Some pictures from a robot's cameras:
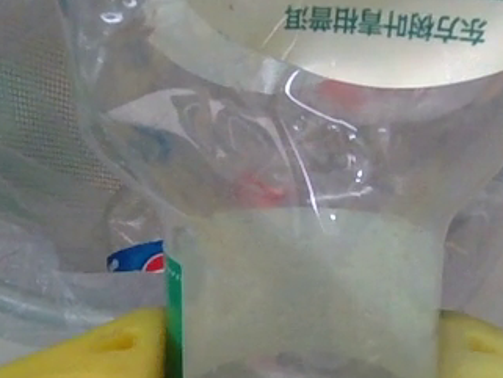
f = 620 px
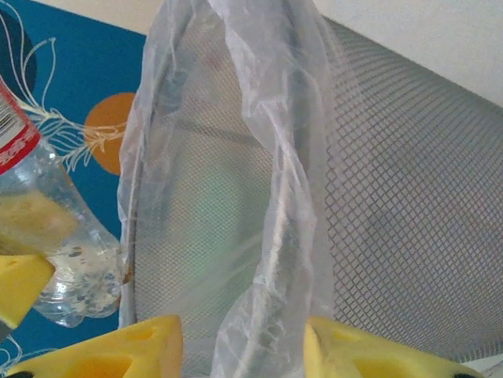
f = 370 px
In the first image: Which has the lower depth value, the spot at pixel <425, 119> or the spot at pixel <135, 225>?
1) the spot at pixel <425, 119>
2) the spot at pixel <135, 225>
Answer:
1
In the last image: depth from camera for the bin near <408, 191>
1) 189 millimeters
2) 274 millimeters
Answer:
1
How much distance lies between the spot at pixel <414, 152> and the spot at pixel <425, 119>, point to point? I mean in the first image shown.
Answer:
5 millimeters
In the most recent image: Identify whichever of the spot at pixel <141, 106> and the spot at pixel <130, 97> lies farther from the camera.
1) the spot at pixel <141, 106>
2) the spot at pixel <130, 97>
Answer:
2
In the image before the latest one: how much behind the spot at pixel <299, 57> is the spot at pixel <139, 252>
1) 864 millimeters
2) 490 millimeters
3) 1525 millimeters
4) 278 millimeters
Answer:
4
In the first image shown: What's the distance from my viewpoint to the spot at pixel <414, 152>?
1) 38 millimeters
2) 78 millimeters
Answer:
2
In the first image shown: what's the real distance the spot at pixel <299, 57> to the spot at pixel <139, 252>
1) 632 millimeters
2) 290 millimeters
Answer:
2
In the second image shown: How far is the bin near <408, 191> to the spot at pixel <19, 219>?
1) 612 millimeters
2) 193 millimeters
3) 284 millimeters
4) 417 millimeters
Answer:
2
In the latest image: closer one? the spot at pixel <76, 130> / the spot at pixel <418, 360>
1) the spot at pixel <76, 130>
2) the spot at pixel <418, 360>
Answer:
2
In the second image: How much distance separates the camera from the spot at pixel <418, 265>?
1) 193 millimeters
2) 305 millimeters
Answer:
1
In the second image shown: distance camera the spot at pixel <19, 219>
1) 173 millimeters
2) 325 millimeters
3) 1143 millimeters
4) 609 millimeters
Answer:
1
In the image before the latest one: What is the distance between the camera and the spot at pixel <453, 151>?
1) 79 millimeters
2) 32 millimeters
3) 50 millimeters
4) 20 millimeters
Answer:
1
